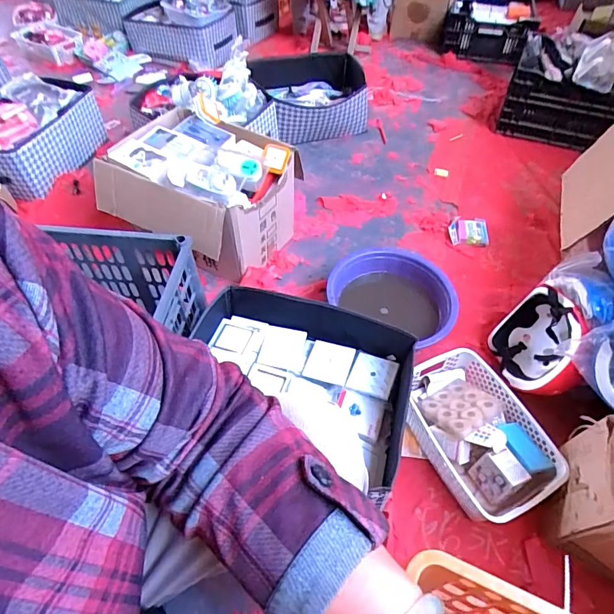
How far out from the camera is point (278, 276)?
1.126 metres

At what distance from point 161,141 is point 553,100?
1.298m

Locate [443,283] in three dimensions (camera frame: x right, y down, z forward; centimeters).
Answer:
(32.3, -5.6, 99.4)

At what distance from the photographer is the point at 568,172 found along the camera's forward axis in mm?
1140

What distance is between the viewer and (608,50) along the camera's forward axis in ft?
4.138

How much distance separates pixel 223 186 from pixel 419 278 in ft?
1.695

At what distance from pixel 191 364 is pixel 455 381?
0.714 m

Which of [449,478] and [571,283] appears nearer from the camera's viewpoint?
[449,478]

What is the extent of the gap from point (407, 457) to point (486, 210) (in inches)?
33.35

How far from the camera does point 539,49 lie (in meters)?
1.517

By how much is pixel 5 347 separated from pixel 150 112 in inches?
55.33

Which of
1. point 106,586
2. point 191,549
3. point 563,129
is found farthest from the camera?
point 563,129

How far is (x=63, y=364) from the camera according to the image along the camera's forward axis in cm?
20.7

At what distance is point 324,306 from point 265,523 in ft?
1.923

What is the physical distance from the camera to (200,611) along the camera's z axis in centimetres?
67.0

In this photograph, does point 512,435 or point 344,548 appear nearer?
point 344,548

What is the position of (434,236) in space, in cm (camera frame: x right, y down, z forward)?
(38.1, -21.1, 126.0)

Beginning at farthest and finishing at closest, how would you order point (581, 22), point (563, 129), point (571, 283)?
point (581, 22) → point (563, 129) → point (571, 283)

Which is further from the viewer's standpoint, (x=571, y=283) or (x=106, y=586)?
(x=571, y=283)

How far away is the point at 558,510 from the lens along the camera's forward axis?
0.722 meters

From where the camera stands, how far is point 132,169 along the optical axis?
984 millimetres

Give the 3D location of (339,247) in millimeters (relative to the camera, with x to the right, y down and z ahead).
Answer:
(96, -176, 1243)

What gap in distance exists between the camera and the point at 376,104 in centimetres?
181.3
